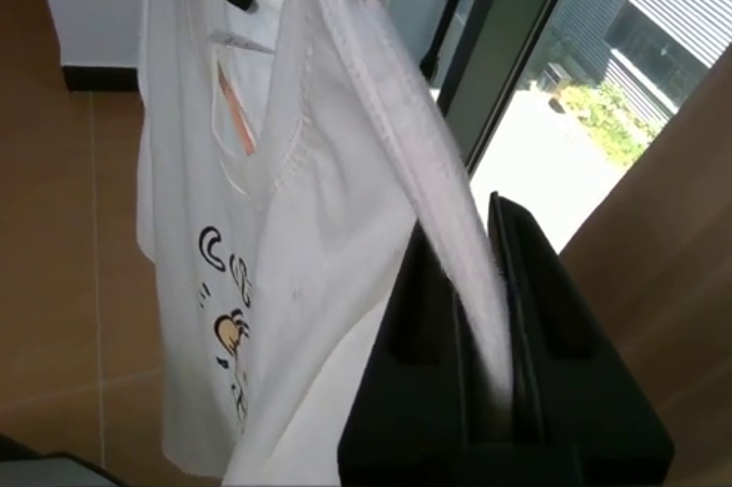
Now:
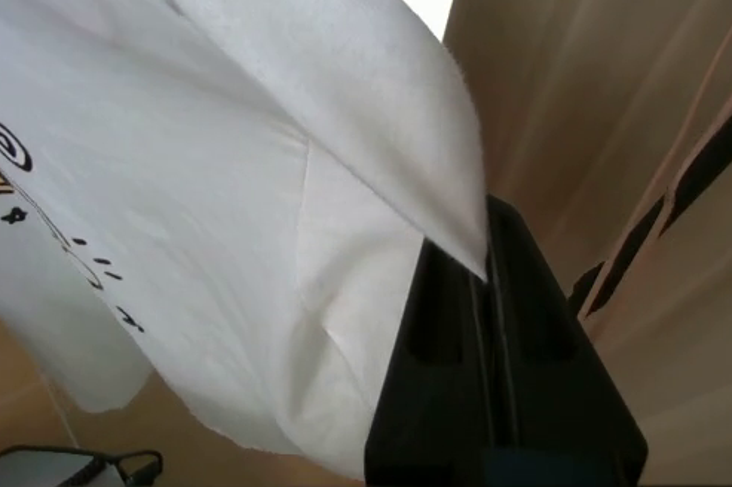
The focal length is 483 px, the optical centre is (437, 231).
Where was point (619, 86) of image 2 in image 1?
out of view
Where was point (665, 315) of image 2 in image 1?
out of view
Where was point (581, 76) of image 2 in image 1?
[718, 301]
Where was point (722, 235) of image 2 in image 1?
out of view
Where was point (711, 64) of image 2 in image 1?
out of view
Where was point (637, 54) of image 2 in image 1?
out of view
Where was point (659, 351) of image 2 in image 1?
out of view
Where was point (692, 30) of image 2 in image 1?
out of view
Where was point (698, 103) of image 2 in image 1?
out of view
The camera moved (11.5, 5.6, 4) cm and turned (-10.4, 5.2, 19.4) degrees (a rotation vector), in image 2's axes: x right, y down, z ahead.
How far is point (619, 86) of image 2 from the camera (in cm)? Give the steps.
Same point in image 1: out of view, so can't triangulate
Estimated depth ~ 57.8 cm
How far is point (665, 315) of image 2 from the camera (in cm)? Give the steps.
Same point in image 1: out of view, so can't triangulate
Estimated depth ~ 68.6 cm
